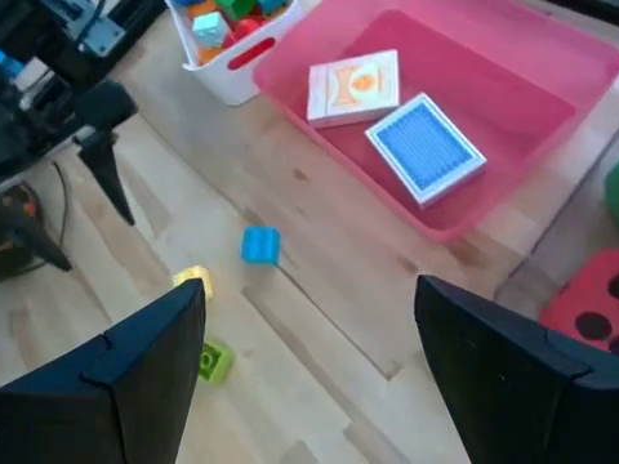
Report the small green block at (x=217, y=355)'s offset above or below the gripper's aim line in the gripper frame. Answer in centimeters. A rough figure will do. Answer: down by 19 cm
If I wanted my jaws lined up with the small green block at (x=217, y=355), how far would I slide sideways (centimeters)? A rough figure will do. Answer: left by 7 cm
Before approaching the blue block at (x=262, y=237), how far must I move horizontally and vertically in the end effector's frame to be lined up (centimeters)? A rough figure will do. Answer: left by 3 cm and down by 10 cm
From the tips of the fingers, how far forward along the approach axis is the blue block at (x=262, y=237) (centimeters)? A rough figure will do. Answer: 28 cm
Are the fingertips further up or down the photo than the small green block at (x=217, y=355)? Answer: up
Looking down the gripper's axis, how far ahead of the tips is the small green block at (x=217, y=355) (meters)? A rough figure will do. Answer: 0.23 m
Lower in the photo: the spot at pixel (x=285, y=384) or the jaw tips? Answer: the spot at pixel (x=285, y=384)
